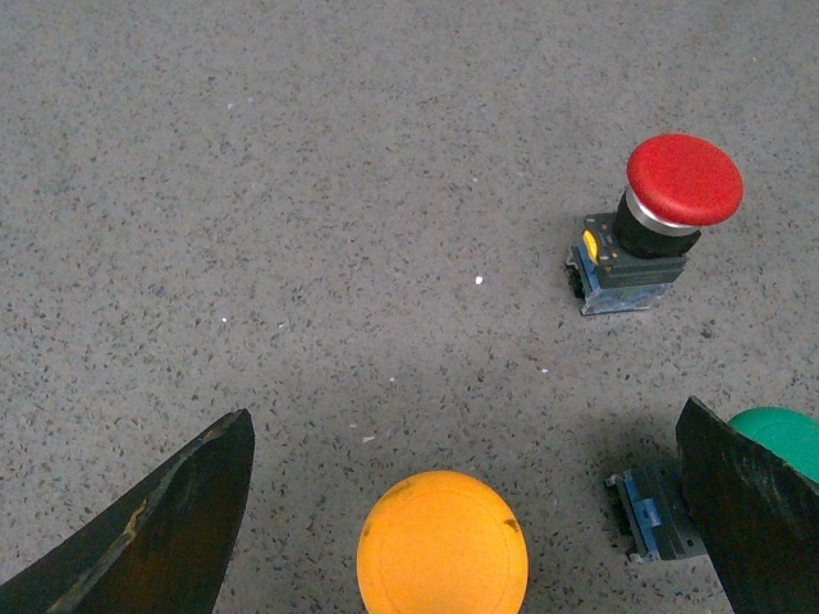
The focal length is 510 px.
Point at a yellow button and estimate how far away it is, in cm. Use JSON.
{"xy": [442, 546], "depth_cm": 11.0}
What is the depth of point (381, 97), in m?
0.292
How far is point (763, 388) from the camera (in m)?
0.212
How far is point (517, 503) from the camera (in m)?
0.187
